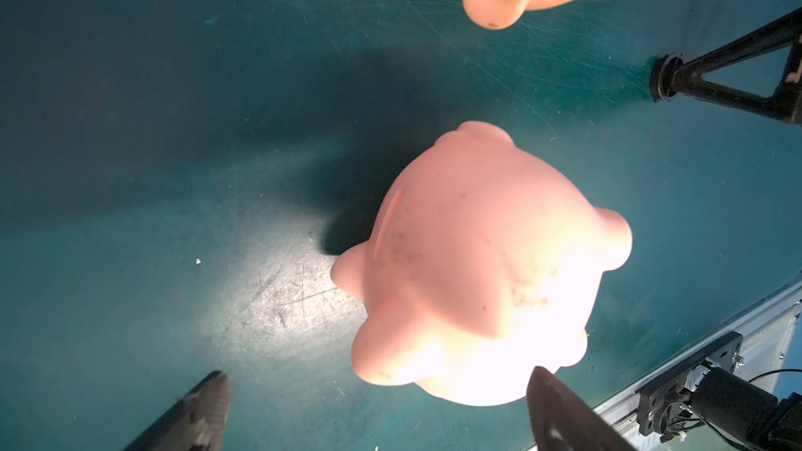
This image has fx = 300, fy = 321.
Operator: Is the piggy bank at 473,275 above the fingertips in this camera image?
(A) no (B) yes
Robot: (B) yes
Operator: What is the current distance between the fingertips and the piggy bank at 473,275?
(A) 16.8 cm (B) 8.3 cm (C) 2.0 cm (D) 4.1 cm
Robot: (D) 4.1 cm
